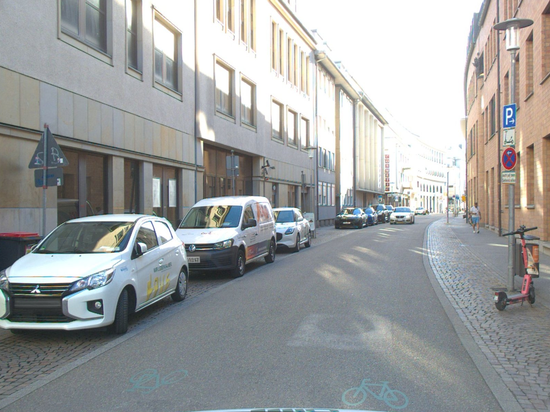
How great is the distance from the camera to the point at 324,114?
41.9 m

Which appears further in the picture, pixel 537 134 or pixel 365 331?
pixel 537 134

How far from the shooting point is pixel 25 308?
6.58 meters

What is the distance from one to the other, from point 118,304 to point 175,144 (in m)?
11.5

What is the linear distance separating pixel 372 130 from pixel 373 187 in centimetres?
640

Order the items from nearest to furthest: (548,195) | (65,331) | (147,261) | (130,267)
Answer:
1. (65,331)
2. (130,267)
3. (147,261)
4. (548,195)

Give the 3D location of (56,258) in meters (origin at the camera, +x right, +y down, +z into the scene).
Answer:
(-2.88, 0.65, 7.26)

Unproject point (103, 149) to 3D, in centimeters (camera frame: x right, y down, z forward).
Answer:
(-414, -131, 1336)

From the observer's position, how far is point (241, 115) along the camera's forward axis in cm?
2439

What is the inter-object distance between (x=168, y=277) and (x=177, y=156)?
32.4 ft

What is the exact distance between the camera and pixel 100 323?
6664 millimetres

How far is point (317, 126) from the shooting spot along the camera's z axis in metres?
39.2

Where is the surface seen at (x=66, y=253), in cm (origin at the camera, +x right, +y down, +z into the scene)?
(-279, 61, 738)

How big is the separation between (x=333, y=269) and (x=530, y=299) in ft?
16.0

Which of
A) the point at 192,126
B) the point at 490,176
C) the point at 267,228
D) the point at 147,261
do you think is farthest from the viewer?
the point at 490,176

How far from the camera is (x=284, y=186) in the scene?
103 feet

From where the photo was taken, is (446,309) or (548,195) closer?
(446,309)

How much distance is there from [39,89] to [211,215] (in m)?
5.82

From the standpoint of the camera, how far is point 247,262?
42.6ft

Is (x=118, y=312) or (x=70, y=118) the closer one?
(x=118, y=312)

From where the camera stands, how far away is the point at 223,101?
22.8 meters

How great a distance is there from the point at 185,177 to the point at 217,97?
416cm

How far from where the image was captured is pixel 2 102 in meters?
9.85
